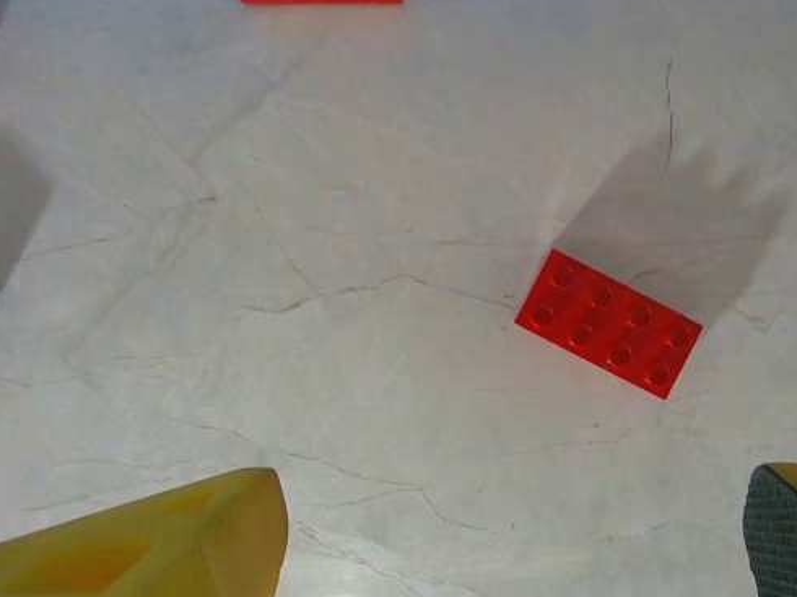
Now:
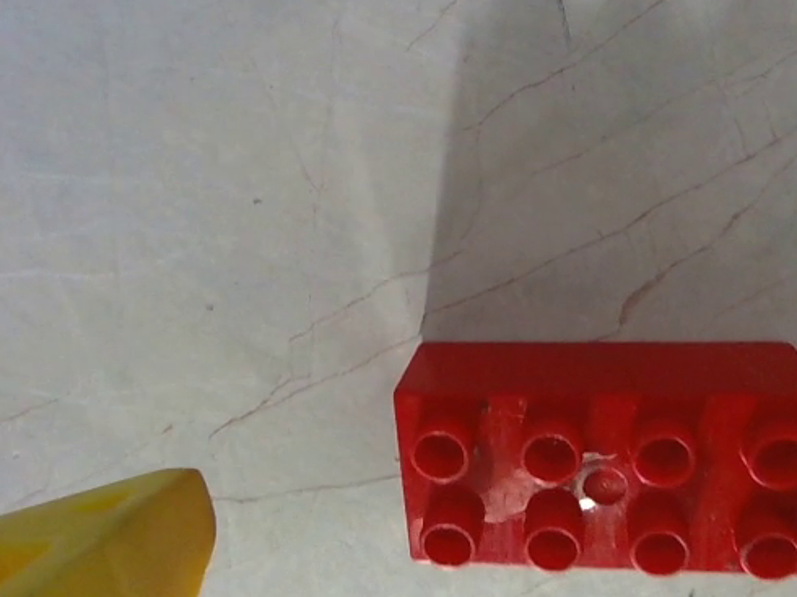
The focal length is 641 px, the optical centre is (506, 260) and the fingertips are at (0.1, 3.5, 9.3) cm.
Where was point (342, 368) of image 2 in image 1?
[508, 243]
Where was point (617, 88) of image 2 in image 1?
[673, 193]
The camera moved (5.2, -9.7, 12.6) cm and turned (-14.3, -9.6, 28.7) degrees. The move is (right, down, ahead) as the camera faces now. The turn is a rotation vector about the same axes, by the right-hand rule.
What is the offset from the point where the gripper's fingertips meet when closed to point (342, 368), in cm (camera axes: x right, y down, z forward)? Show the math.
Same point in image 1: (508, 243)
Lens distortion: small
Corrected for the turn = (508, 243) rotated by (14.3, 9.6, -28.7) degrees = (565, 57)
Parallax in y = 57 - 368 = -311 px
Pixels from centre = 57 - 260 = -203 px
Depth = (focal length * move down - pixels from centre * move ahead) / parallax = (641 * (-9.7) - (-203) * 12.6) / (-311) = (-6217.7 - (-2557.8)) / (-311) = -3659.9 / (-311) = 11.8 cm
Right of the camera = (x - centre x) * depth / focal length = (342 - 506) * 11.8 / 641 = -3.0 cm
Down from the camera = (y - centre y) * depth / focal length = (368 - 260) * 11.8 / 641 = 2.0 cm
From the fingertips = (right, down, depth) - fingertips = (-3.0, 2.0, 11.8) - (0.1, 3.5, 9.3) = (-3.1, -1.5, 2.5) cm
Between the fingers? no
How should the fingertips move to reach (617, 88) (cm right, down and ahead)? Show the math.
Same point in image 1: (673, 193)
Lens distortion: small
Corrected for the turn = (673, 193) rotated by (14.3, 9.6, -28.7) degrees = (704, -92)
Parallax in y = -92 - 88 = -180 px
Pixels from centre = -92 - 260 = -352 px
Depth = (focal length * move down - pixels from centre * move ahead) / parallax = (641 * (-9.7) - (-352) * 12.6) / (-180) = (-6217.7 - (-4435.2)) / (-180) = -1782.5 / (-180) = 9.9 cm
Right of the camera = (x - centre x) * depth / focal length = (617 - 506) * 9.9 / 641 = 1.7 cm
Down from the camera = (y - centre y) * depth / focal length = (88 - 260) * 9.9 / 641 = -2.7 cm
From the fingertips = (right, down, depth) - fingertips = (1.7, -2.7, 9.9) - (0.1, 3.5, 9.3) = (1.6, -6.2, 0.6) cm
Between the fingers? no
